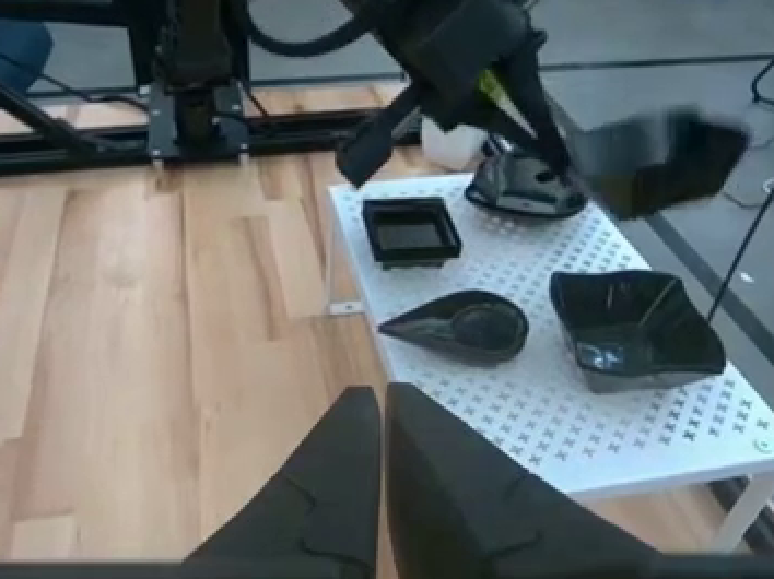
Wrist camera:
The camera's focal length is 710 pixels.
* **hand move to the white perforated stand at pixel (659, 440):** right by 186 mm; down by 167 mm; forward by 254 mm
